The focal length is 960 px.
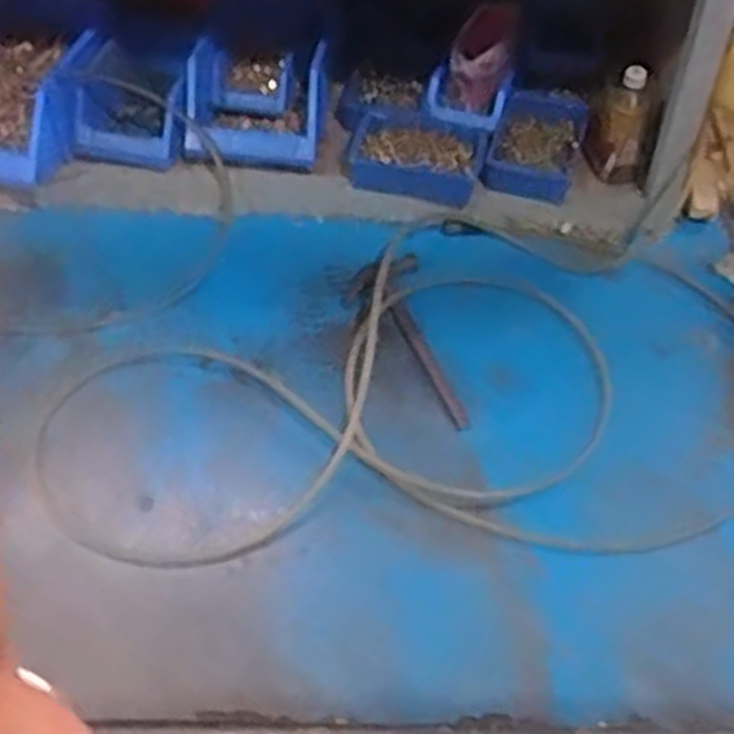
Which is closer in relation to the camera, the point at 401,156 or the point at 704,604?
the point at 704,604

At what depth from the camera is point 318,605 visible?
112.9 cm

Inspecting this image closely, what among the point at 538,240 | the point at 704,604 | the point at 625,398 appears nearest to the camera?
the point at 704,604

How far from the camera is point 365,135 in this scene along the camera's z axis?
1.510 metres

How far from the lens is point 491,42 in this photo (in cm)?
145.1

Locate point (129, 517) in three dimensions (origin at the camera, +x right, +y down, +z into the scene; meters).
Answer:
(-0.289, 0.184, 1.182)

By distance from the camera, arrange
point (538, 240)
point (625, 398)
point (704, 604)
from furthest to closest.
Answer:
point (538, 240) → point (625, 398) → point (704, 604)

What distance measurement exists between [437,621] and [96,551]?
1.361 ft

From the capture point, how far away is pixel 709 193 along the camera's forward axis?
62.24 inches

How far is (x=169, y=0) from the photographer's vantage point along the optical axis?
5.300 feet

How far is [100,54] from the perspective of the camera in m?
1.555

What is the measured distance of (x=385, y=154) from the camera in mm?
1490

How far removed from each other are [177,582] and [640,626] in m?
0.550

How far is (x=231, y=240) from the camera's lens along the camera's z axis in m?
1.474

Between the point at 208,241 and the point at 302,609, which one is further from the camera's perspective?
the point at 208,241

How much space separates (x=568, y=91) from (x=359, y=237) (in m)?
0.427

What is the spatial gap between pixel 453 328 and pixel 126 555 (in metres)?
0.531

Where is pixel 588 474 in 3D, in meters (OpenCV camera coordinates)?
(0.278, 0.135, 1.186)

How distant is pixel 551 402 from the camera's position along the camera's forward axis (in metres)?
1.266

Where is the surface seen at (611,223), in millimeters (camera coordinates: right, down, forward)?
(381, -224, 1495)

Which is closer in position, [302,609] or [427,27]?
[302,609]

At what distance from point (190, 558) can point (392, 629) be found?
0.255 m

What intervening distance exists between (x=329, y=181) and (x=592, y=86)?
442 mm
